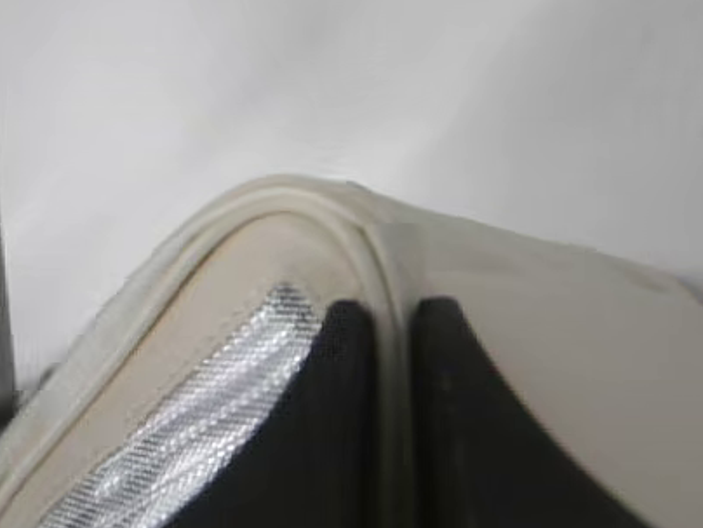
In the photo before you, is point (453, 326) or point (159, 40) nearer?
point (453, 326)

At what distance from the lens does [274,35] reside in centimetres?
36.3

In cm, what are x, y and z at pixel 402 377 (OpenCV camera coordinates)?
(0.6, 1.4, 10.5)

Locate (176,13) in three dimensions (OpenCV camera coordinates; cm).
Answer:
(-8.5, -12.2, 41.5)

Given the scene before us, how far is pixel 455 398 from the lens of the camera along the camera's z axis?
0.091m

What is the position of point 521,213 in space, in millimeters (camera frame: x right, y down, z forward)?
(54, -16, 268)

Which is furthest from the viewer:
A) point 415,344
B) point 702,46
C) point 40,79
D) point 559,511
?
point 40,79

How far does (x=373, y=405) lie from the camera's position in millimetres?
101

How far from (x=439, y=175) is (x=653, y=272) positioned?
0.086m

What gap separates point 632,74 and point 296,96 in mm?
146

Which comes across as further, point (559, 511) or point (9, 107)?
point (9, 107)

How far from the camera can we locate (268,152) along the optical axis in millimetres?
354

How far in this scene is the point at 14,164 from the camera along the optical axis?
1.632 feet

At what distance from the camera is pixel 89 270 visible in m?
0.428

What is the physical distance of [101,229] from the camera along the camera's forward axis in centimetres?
42.7

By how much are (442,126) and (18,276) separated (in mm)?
282

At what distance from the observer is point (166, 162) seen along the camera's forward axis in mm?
400

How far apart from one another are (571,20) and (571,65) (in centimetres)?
1.5

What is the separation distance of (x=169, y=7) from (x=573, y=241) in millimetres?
257

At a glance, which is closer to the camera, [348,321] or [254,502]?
[254,502]

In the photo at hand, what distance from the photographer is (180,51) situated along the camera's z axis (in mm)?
408

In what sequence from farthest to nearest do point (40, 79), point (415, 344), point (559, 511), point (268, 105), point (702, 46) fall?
1. point (40, 79)
2. point (268, 105)
3. point (702, 46)
4. point (415, 344)
5. point (559, 511)

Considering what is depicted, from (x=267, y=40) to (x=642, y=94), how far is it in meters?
0.178
